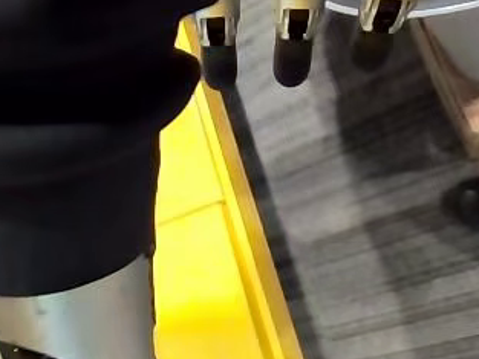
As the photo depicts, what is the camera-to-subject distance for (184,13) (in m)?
0.060

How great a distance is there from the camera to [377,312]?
596mm

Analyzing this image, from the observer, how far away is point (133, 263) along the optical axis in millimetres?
65

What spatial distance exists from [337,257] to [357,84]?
0.230m

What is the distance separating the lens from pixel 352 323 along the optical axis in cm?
60.7

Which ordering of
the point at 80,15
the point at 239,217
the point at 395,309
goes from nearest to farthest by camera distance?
the point at 80,15, the point at 239,217, the point at 395,309

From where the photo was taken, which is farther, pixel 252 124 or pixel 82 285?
pixel 252 124

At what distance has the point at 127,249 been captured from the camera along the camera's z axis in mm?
63

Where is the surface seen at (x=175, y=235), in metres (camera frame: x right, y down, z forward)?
(-0.065, 0.056, 0.467)

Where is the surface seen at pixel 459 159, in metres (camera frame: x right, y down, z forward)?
(0.261, -0.024, 0.567)

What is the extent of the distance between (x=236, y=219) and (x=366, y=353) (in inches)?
11.20

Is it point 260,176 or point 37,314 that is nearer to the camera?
point 37,314

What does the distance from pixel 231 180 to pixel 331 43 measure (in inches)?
11.46

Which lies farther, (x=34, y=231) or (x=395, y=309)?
(x=395, y=309)

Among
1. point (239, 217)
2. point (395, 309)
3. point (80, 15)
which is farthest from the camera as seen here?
point (395, 309)

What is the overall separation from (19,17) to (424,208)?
592mm

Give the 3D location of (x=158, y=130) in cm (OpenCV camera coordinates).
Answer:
(-1.1, -0.7, 6.1)

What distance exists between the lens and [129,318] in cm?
6.8

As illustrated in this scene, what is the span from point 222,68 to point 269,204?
1.664ft

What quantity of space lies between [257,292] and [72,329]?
38.6cm

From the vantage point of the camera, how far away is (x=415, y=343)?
0.575 meters

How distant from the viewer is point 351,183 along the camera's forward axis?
619mm

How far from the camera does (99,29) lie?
0.049 meters
